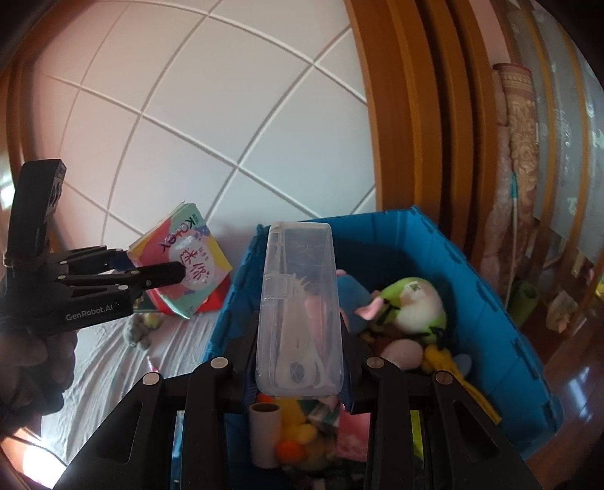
[INFO] distance the cardboard tube at [264, 433] to the green plush toy at [415, 301]: 11.8 in.
[INFO] camera-nearest of the surface at [481, 156] and the surface at [469, 368]: The surface at [469, 368].
[INFO] the small grey plush at [138, 332] z-depth: 26.4 in.
